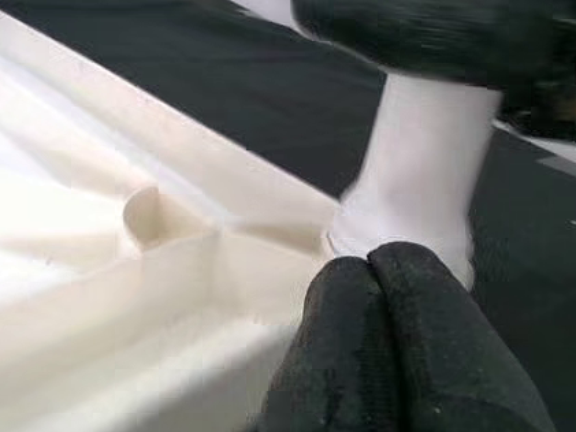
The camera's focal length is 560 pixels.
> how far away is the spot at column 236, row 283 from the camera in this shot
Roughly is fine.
165mm
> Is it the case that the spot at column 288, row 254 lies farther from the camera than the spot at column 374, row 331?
yes
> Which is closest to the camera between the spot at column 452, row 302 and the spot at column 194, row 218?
the spot at column 452, row 302
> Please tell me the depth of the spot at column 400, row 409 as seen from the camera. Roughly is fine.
61mm
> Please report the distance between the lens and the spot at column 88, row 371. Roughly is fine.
145mm
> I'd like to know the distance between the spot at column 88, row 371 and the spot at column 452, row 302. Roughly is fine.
106mm
